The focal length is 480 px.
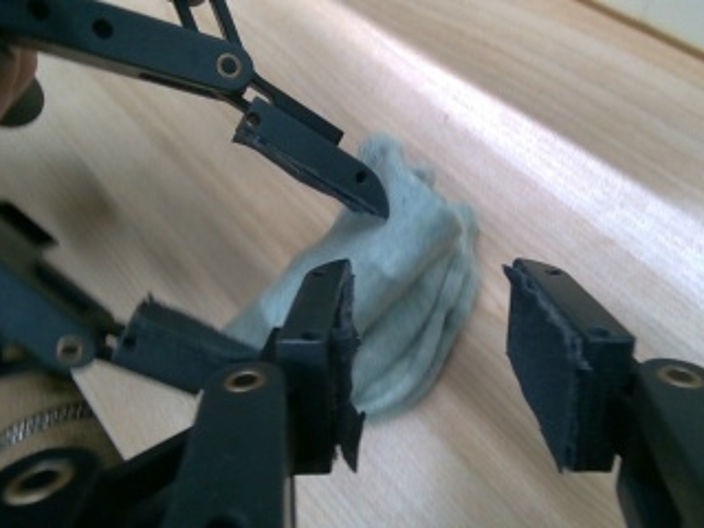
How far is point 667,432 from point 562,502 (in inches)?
3.12

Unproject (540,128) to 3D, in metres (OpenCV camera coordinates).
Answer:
(0.060, -0.043, 0.148)

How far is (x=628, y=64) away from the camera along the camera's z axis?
144mm

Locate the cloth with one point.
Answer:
[410, 273]

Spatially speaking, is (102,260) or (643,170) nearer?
(643,170)

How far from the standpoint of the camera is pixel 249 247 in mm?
174

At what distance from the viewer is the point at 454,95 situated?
16.2 centimetres

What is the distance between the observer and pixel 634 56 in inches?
5.65

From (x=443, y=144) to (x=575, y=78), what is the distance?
47mm

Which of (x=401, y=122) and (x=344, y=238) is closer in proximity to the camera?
(x=344, y=238)

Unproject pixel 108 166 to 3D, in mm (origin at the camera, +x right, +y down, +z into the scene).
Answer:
(-102, -42, 211)

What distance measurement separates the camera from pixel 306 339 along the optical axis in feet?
0.223

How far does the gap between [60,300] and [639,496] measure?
11.4 centimetres

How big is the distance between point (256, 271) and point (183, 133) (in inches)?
2.88

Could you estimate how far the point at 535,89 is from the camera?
152mm

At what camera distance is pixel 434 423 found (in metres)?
0.136

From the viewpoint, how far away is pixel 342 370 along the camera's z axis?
73mm

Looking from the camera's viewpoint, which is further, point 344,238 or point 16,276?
point 344,238
